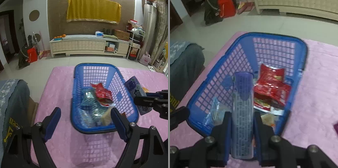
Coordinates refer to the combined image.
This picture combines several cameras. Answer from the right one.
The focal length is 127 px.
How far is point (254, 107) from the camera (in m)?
0.256
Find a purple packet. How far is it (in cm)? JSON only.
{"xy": [242, 107], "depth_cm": 10.4}
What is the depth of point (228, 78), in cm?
30.5
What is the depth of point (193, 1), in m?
3.066
